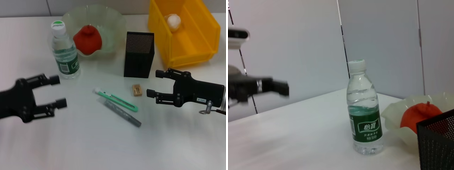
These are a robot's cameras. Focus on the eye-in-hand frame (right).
When you look at this picture and think about how far things are from the camera, which would you say is nearer, the pen holder located at (436,142) or pixel (289,26)?
=> pen holder located at (436,142)
What is the depth value of the bottle located at (365,124)? Give it in mm. Leave out the unit.
=> 387
Give the depth of pixel (325,147) relative to the camera. Give it in mm. Leave out the unit.
=> 462
